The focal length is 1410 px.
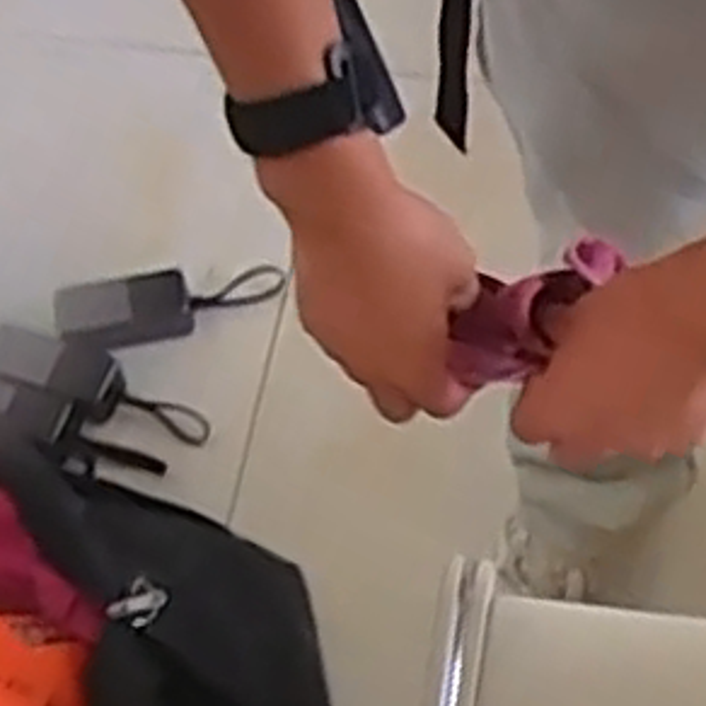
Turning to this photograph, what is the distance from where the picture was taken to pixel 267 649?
1.144 meters

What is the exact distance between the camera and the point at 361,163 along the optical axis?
555mm

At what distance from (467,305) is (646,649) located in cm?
30.1

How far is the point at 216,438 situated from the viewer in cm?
129.6

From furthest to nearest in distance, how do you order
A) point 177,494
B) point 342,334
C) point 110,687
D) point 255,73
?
1. point 177,494
2. point 110,687
3. point 342,334
4. point 255,73

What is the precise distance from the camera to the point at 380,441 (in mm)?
1277

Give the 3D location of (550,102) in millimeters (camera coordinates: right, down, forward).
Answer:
(95, -121, 682)

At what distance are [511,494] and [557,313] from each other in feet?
2.076

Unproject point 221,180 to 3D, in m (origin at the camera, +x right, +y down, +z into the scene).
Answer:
(-0.129, -0.170, 1.379)

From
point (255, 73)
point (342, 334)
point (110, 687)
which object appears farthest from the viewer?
point (110, 687)

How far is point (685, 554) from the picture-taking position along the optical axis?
4.137 feet

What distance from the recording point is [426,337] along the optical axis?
593 mm

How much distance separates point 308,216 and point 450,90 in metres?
0.253

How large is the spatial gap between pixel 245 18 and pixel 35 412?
2.623 ft

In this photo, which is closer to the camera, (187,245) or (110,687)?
(110,687)

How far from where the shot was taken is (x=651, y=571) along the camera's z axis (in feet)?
4.118

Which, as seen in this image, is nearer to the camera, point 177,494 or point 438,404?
point 438,404

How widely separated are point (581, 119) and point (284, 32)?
0.672 feet

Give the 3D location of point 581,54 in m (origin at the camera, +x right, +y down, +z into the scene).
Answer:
(0.106, -0.138, 0.650)

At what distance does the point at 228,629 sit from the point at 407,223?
608 millimetres

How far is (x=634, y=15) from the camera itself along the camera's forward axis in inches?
24.26

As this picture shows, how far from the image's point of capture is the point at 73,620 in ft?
3.402
